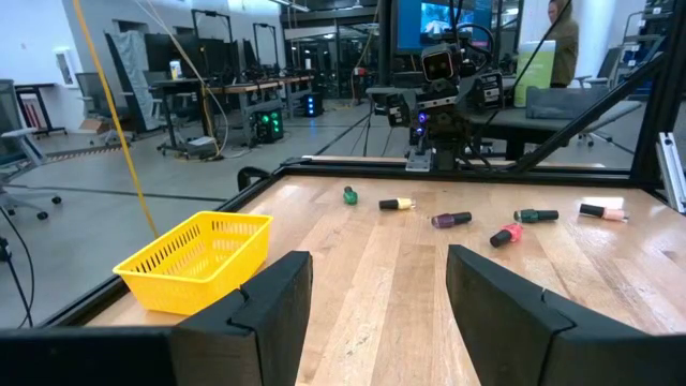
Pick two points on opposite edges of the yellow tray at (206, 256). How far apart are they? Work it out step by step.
Actual size ≈ 17.2 cm
Edge pixels: (138, 300), (270, 216)
Apparent size = √((270 − 138)² + (300 − 216)²) = 156 px
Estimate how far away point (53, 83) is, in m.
4.958
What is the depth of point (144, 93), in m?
4.916
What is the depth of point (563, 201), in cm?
60.4
